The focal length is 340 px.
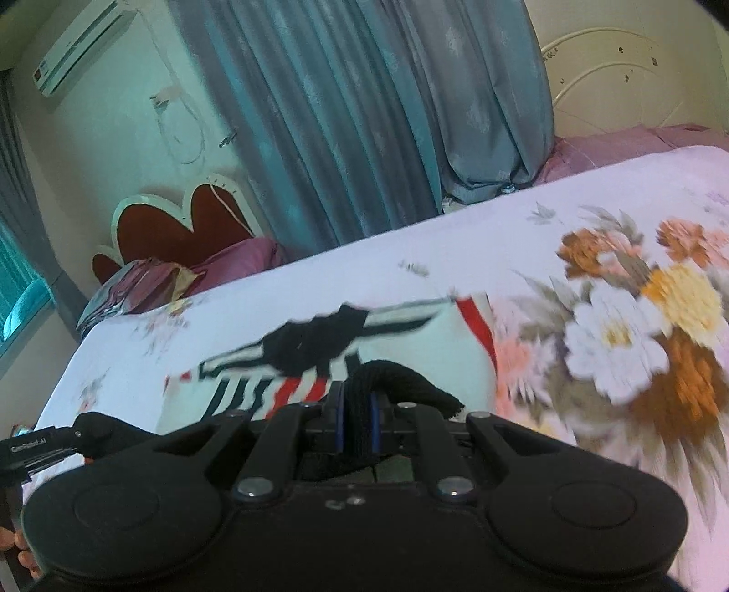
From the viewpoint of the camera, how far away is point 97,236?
71.04 inches

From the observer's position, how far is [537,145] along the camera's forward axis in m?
1.257

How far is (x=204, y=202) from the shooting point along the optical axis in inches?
65.49

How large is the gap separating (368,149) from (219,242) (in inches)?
38.51

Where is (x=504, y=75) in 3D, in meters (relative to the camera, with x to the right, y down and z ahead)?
(0.622, -1.005, 1.110)

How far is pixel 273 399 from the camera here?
361 mm

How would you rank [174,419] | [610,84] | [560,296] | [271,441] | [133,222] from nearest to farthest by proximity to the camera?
[271,441] < [560,296] < [174,419] < [610,84] < [133,222]

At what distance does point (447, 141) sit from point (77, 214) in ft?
8.003

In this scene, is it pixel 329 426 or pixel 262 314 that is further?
pixel 262 314

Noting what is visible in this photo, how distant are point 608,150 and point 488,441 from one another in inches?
67.42

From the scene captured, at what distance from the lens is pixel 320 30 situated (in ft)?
3.584

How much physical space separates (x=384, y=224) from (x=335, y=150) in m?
0.439

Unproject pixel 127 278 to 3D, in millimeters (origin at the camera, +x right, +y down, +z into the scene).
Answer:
(-1190, -154, 1431)

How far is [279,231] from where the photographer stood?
5.650ft

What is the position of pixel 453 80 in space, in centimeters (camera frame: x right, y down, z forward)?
(39.4, -97.2, 116.5)

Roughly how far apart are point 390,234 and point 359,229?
1105mm

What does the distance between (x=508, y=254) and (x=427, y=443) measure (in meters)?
0.420

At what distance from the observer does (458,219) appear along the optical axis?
21.66 inches

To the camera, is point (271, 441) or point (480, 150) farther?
point (480, 150)

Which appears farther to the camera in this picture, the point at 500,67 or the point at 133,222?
the point at 133,222

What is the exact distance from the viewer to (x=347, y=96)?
4.221ft

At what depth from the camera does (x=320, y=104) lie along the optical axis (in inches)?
51.87

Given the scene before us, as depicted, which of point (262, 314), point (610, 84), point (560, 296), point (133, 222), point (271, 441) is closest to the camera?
point (271, 441)
